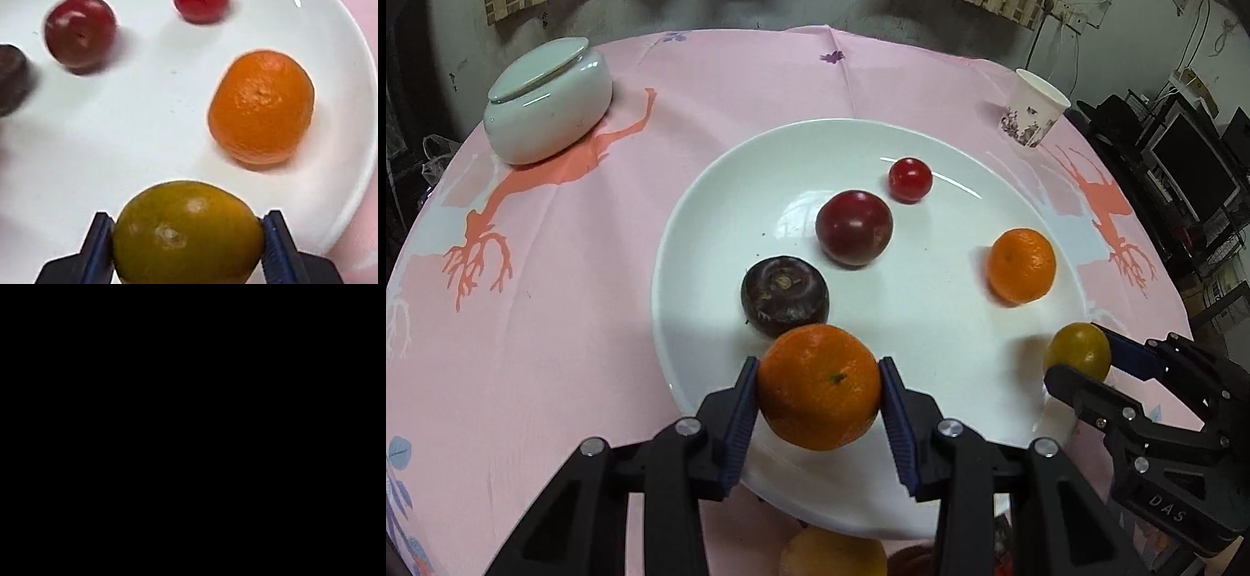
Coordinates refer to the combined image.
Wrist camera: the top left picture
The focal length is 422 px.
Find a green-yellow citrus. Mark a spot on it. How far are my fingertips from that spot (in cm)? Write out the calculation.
Where the fingertips would meet: pixel (194, 232), depth ~ 12.9 cm
Green-yellow citrus: pixel (187, 246), depth ~ 10.2 cm
Ahead = object depth - fingertip depth = 10.2 - 12.9 = -2.7 cm
Right of the fingertips ~ -0.2 cm
Down from the fingertips ~ -0.4 cm
Total distance = sqrt(ahead**2 + right**2 + down**2) = sqrt((-2.7)**2 + (-0.2)**2 + (-0.4)**2) = 2.7 cm
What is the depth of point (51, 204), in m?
0.183
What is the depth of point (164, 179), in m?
0.185
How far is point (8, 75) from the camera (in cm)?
20.7
